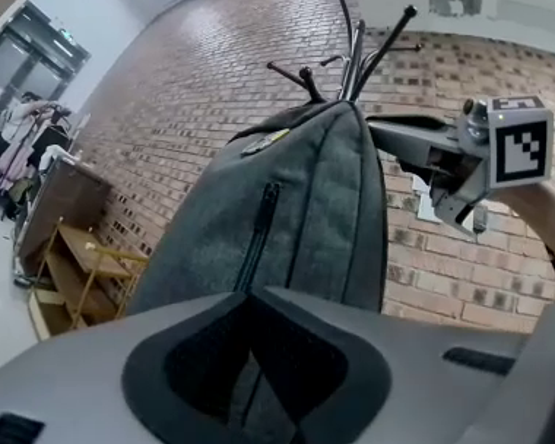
**Question:** What's the distance from my viewpoint to the point at (259, 238)? Answer in m.
**Answer:** 0.184

**Question:** How far is the bag at (288, 200) from where the picture was taken? Answer in m.
**Answer:** 0.190

**Question:** Taking depth into account, what's the distance between the point at (259, 238) and the spot at pixel (178, 76)? Answer in m.
**Answer:** 2.125

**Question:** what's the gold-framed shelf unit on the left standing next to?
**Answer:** It's next to a brown box-like piece with clothes or fabric piled by it.

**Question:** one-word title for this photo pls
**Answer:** Backpack

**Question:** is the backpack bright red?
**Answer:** No, it's dark grey.

